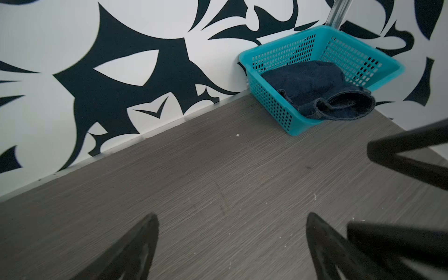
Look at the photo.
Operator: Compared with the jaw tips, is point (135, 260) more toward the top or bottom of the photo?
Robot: bottom
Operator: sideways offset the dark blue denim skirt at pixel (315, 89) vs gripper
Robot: right: 233 mm
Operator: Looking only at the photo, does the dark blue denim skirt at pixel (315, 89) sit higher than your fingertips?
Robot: yes
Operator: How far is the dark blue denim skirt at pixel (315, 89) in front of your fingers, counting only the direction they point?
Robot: 361 mm
